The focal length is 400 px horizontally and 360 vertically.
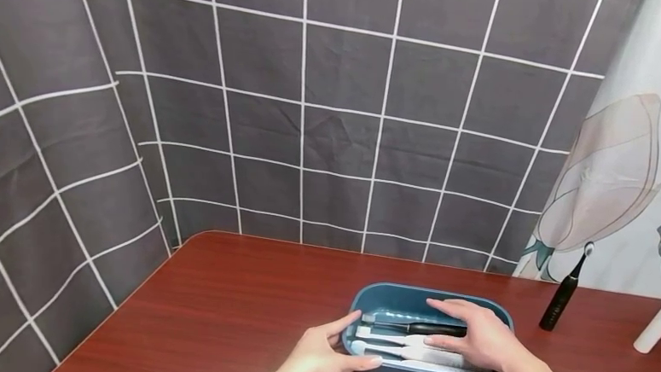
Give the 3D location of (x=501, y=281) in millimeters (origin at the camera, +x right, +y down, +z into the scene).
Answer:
(334, 207, 728)

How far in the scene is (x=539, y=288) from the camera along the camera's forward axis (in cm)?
70.0

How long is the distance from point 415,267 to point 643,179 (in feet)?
1.42

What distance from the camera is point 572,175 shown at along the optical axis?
627mm

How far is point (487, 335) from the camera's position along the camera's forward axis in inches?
18.42

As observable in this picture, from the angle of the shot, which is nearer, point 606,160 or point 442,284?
point 606,160

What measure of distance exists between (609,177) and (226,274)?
2.137 ft

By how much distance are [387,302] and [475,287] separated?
209 mm

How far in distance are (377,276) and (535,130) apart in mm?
394

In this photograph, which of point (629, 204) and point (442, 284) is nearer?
point (629, 204)

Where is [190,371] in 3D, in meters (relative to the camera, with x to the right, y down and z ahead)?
(-0.186, 0.277, 0.555)

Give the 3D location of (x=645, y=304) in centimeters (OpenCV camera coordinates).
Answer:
(60.1, 24.9, 65.3)

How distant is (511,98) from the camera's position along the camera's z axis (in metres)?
0.57

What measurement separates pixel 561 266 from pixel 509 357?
1.064 feet

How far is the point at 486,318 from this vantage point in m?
0.50

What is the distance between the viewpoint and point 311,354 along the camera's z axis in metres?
0.46

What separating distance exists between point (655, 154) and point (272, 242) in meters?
0.69

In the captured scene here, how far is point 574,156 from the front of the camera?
61.0cm

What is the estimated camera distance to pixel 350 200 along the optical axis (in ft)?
2.42

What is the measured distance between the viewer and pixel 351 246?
78.9 centimetres
